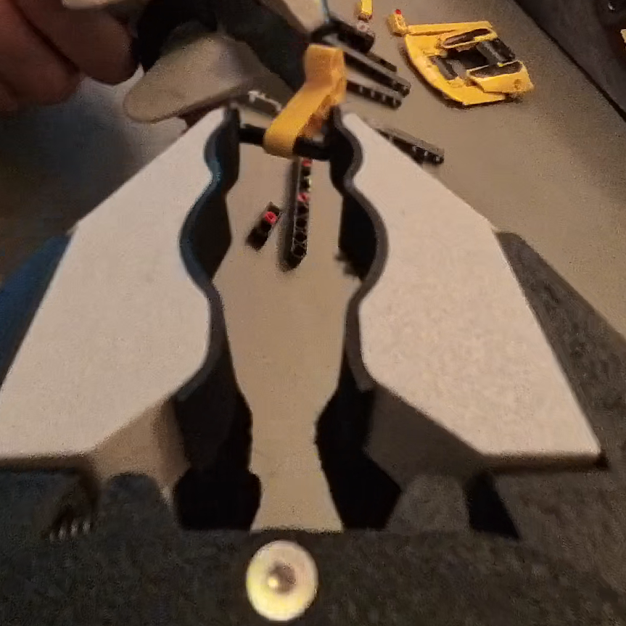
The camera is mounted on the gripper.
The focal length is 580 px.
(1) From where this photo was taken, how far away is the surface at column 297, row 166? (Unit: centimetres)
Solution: about 28.6 centimeters
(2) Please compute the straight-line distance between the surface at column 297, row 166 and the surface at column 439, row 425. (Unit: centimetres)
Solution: about 23.4 centimeters
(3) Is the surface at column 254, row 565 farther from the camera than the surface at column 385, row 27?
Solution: no
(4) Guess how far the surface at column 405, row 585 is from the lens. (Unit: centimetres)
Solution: about 5.6 centimeters
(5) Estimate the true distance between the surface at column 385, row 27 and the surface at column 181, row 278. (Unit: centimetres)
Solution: about 38.8 centimeters
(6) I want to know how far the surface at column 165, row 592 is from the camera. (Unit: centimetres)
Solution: about 5.5 centimeters
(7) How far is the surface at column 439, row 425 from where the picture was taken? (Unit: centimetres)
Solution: about 7.1 centimeters
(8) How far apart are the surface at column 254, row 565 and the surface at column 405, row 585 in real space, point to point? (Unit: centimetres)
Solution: about 1.3 centimeters
